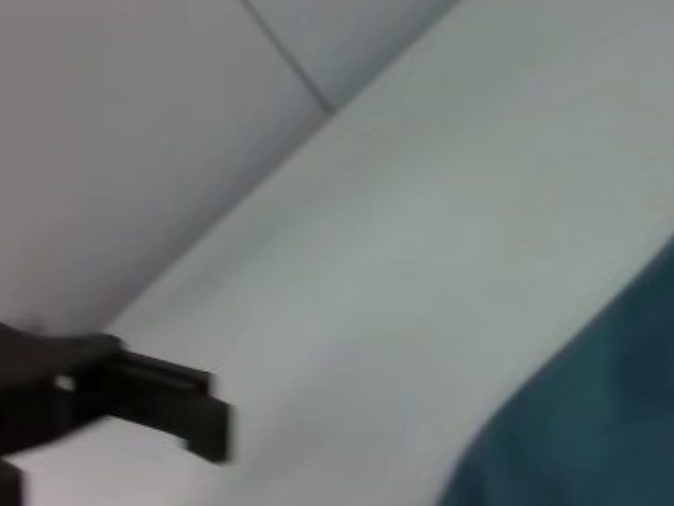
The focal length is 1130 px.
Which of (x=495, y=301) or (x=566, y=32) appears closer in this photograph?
(x=495, y=301)

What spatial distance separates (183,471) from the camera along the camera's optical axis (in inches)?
24.08

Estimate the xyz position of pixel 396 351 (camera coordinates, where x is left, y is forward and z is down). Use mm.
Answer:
(-30, 567, 50)

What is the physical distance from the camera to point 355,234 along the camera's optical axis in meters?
0.695

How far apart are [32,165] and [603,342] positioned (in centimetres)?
52.4

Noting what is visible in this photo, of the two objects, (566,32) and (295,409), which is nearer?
(295,409)

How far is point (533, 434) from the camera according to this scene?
406 millimetres

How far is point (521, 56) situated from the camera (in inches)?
28.98

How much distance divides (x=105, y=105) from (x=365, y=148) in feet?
0.642

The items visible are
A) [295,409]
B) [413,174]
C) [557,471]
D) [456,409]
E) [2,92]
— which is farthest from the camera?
[2,92]

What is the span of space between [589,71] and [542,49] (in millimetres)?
70

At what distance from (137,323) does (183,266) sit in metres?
0.055

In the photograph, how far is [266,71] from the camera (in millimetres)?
875

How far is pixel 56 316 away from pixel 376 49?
0.322 meters

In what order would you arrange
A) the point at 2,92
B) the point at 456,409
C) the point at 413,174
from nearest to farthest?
the point at 456,409, the point at 413,174, the point at 2,92

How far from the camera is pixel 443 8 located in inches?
36.02

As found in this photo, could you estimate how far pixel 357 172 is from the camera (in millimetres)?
761

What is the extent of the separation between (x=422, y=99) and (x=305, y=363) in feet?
0.819

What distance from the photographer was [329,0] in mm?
888

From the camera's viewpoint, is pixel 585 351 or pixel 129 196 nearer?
pixel 585 351

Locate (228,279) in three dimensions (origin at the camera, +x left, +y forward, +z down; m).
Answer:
(0.072, 0.765, 0.017)

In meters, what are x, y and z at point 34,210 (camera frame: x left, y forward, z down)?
(0.217, 0.834, -0.031)

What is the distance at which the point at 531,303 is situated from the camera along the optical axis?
20.67 inches
